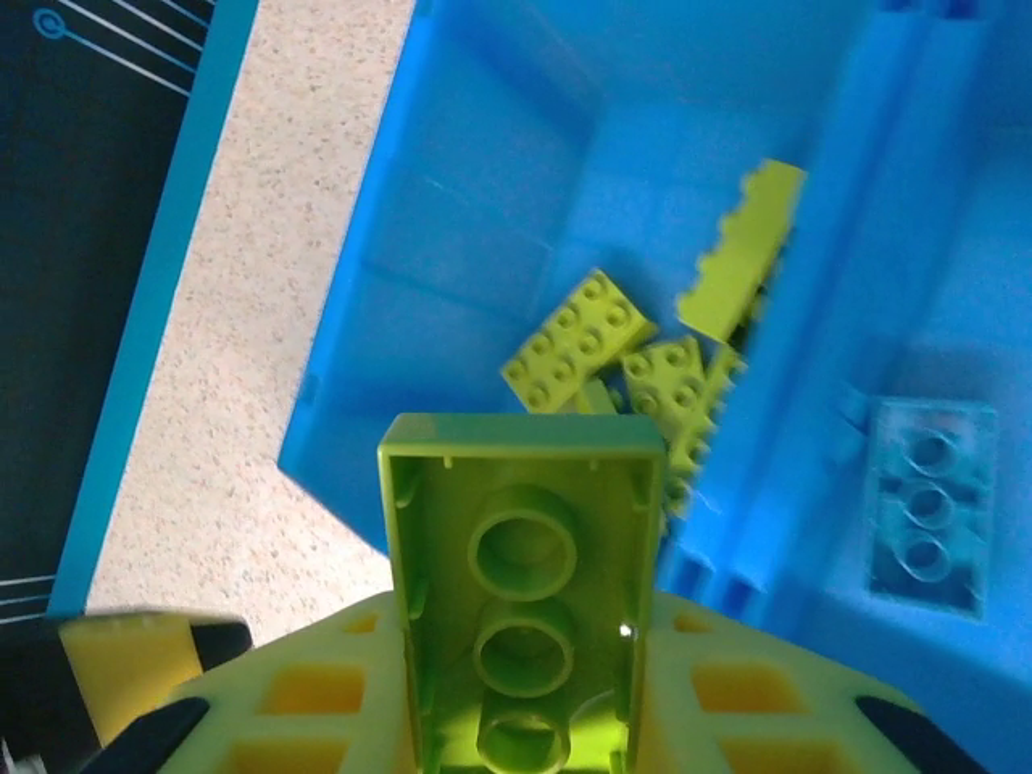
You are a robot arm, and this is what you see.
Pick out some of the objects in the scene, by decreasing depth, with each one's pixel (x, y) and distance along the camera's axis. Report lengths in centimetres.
- blue plastic bin: [523, 149]; 25.9 cm
- blue toy brick: [932, 463]; 19.6 cm

